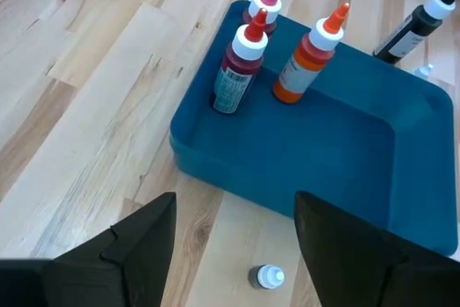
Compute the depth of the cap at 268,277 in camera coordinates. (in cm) 22.8
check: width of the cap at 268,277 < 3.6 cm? yes
